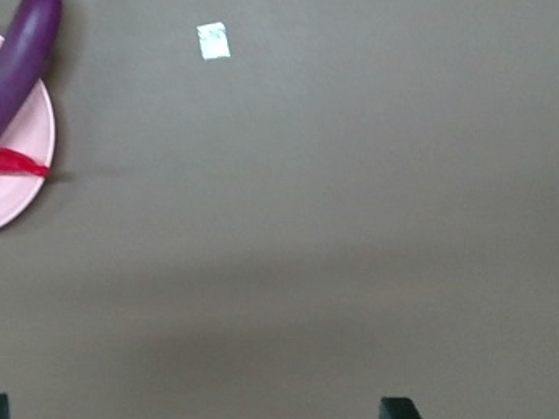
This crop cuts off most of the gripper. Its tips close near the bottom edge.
Please find the distance between the purple eggplant at (18, 65) and the gripper's fingertips. Answer: 42.0 cm
